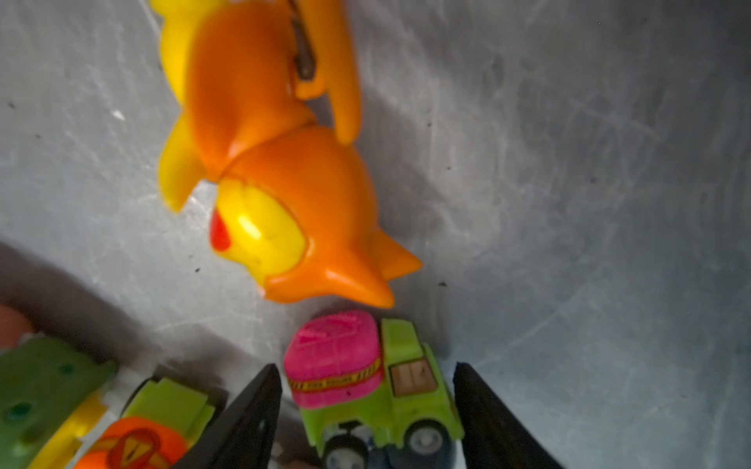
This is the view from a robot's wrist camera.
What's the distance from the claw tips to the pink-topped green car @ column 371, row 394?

0.8 in from the fingertips.

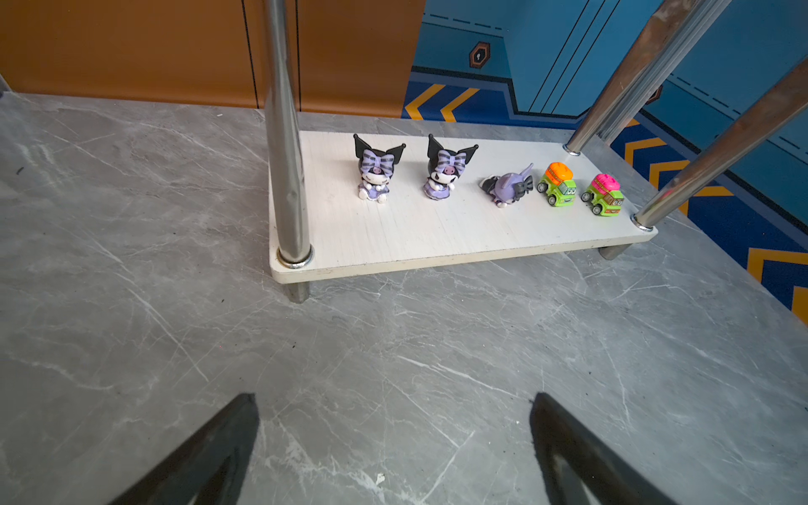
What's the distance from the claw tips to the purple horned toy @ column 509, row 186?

11.2 in from the fingertips.

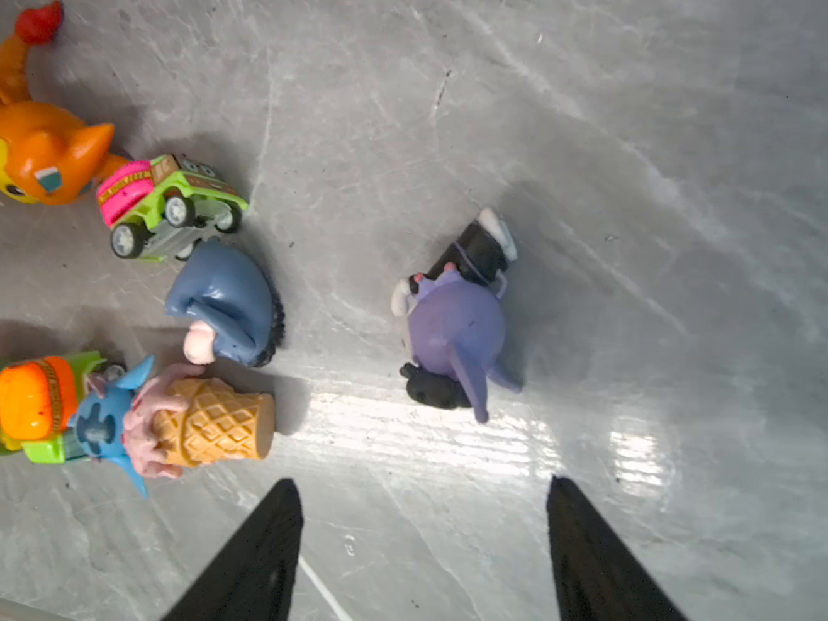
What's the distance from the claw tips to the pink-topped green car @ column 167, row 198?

5.4 in from the fingertips.

